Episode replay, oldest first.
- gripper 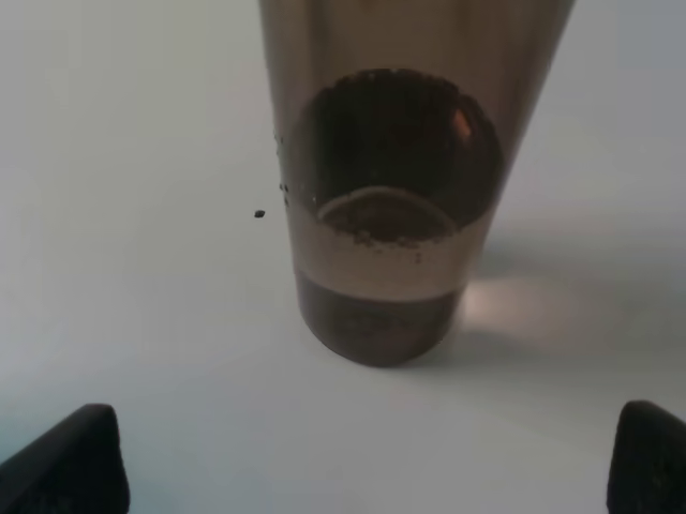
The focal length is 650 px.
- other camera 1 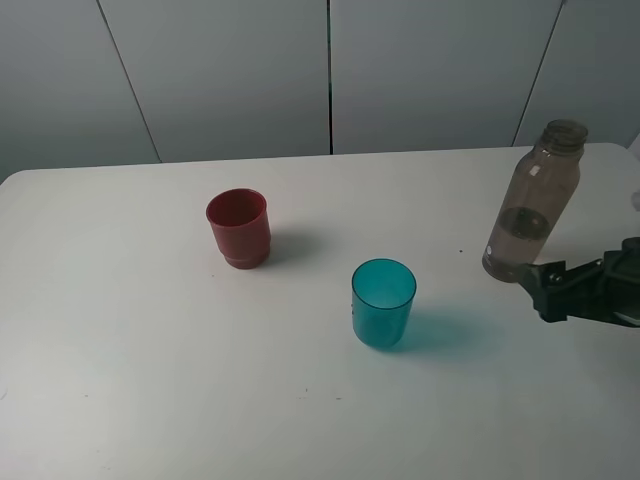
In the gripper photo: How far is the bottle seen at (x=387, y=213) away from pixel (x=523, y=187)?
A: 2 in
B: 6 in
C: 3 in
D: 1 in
B
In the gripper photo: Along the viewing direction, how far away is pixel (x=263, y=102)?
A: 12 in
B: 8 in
A
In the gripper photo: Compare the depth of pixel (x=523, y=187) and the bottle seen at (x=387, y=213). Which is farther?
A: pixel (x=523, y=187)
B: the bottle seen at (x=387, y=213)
A
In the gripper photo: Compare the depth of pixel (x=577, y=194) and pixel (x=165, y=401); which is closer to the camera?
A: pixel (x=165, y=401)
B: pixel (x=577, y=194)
A
